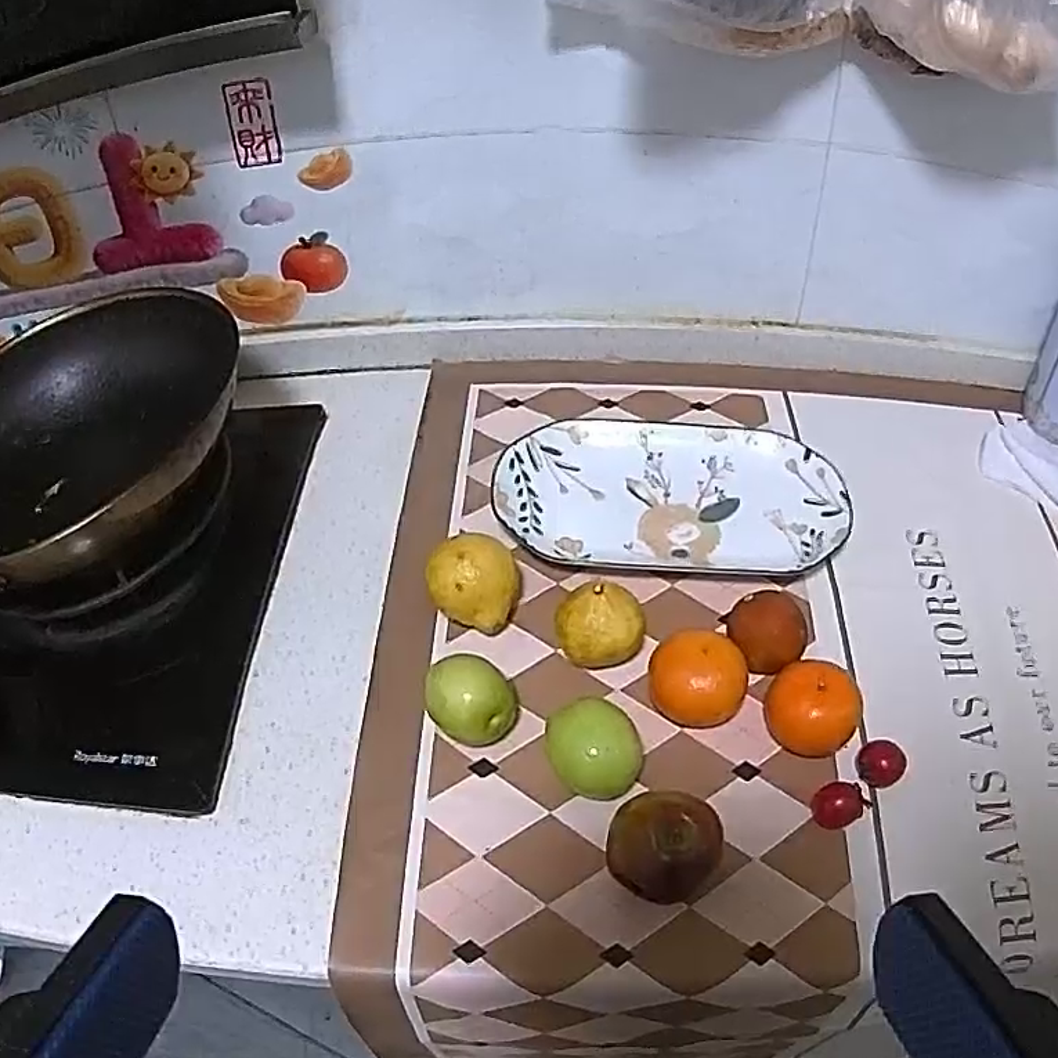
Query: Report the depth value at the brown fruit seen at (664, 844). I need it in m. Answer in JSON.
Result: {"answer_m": 0.442}
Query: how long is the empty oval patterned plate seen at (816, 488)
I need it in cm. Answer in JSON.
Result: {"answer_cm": 28.3}
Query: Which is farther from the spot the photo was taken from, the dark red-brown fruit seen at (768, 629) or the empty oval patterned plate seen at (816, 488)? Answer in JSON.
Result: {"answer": "empty oval patterned plate"}
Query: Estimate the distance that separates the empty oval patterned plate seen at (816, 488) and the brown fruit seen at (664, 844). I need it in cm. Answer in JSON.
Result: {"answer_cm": 34.2}
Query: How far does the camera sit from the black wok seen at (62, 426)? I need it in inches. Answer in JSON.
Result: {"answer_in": 25.3}
